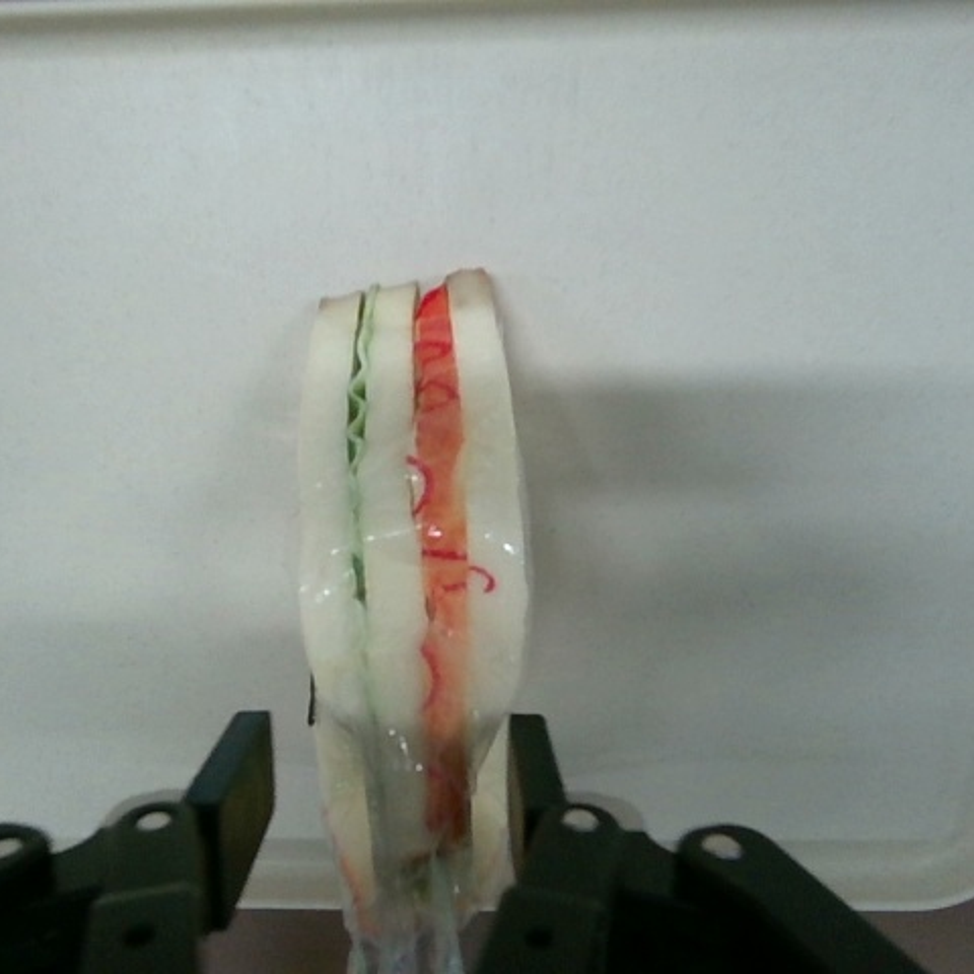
the tray seen at (772, 305) left-right relation to gripper: right
Aim at the tray seen at (772, 305) image vertical direction: up
TCP to the tray seen at (772, 305) along tool axis: 2.3in
tool-frame planar end effector move to the sandwich seen at (416, 571): 0.2in right, then 1.5in up
